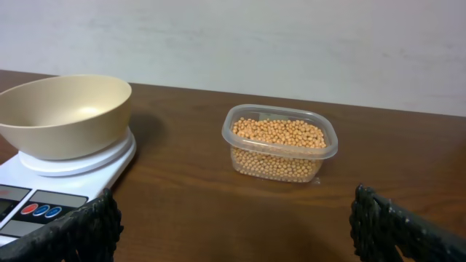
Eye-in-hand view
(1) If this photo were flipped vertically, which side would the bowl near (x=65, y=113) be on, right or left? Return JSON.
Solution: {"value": "left"}
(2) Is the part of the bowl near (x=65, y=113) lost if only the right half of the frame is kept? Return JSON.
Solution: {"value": "yes"}
